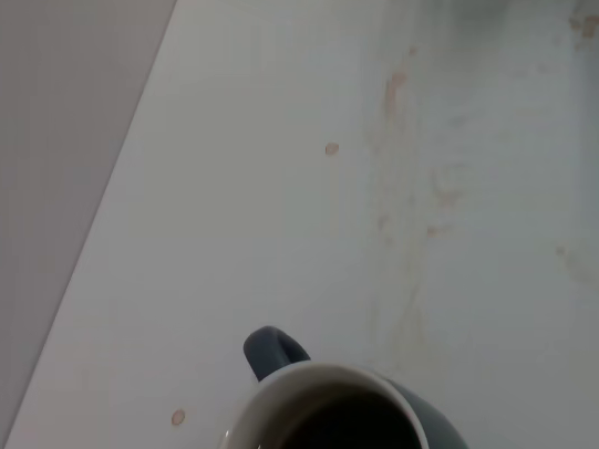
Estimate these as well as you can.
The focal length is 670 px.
Q: Given point (68, 152) and point (192, 404), return the one closer to the camera.
[A] point (192, 404)
[B] point (68, 152)
A: [A]
Q: What distance is point (225, 200) from the camera at?
[A] 0.765 m
[B] 0.243 m
[C] 0.431 m
A: [C]
Q: What distance separates point (282, 137) from the camera?
[A] 0.279 m
[B] 0.439 m
A: [B]
Q: At what distance from the camera does point (348, 101) appear?
[A] 0.886 m
[B] 0.432 m
A: [B]
Q: How far is point (101, 284) to point (68, 152)?
[A] 0.046 m
[B] 0.092 m
A: [B]
Q: What is the depth value of point (494, 73)?
[A] 0.264 m
[B] 0.174 m
[C] 0.399 m
[D] 0.604 m
A: [C]
Q: Where along the depth axis is point (101, 284), counting from the camera?
[A] 0.437 m
[B] 0.245 m
A: [A]
Q: need distance point (192, 404) to point (494, 73)
[A] 0.142 m
[B] 0.079 m
[C] 0.256 m
A: [C]
